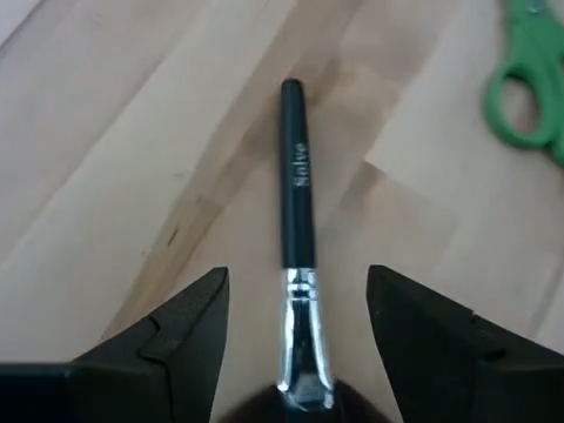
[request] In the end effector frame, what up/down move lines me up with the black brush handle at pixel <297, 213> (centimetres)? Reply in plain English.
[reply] Nudge it 1.0 centimeters up.
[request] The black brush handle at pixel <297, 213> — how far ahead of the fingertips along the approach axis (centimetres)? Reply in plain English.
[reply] That'd be 3.1 centimeters.
